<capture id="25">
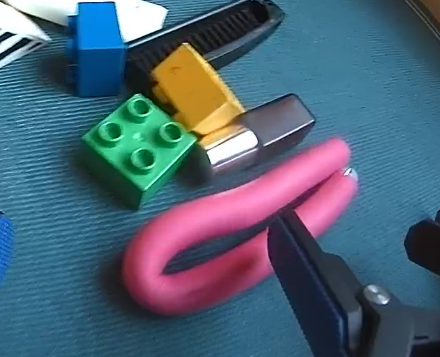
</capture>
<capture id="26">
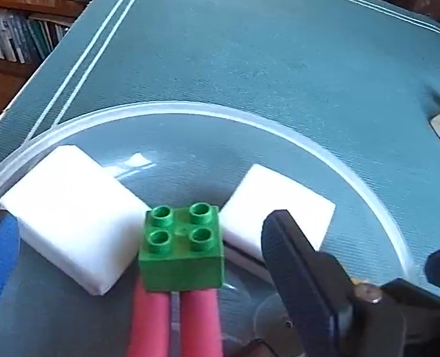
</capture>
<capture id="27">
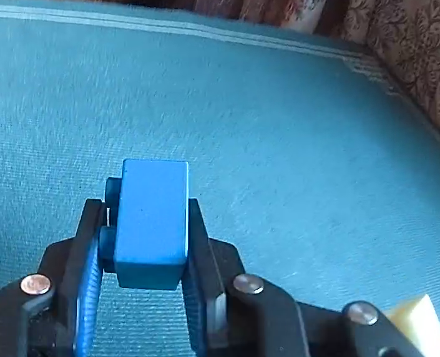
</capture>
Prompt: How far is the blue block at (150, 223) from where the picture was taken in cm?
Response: Looks like 9.7 centimeters.

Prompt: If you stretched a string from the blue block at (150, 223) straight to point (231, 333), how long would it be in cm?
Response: 3.6 centimeters

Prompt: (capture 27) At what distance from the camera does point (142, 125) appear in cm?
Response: 25.9 centimeters, roughly.

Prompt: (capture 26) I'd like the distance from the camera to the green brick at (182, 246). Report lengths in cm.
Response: Maybe 14.0 centimeters.

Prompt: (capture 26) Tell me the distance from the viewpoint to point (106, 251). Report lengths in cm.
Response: The depth is 15.1 centimeters.

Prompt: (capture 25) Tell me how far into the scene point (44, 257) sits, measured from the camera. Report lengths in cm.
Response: That's 12.3 centimeters.

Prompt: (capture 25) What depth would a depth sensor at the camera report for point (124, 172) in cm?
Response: Close to 13.1 centimeters.

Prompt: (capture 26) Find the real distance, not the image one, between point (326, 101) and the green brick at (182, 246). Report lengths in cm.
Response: It comes to 21.5 centimeters.

